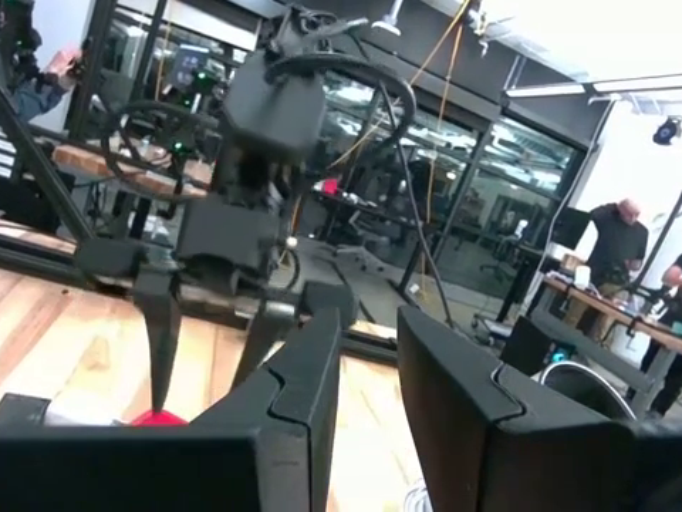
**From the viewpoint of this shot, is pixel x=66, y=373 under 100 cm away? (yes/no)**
yes

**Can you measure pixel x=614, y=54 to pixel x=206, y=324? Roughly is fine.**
464 cm

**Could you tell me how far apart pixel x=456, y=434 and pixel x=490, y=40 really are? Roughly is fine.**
517 cm

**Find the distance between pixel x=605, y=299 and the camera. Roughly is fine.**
333 cm

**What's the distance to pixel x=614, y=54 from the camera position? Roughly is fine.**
403 cm

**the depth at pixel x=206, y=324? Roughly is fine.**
66 cm

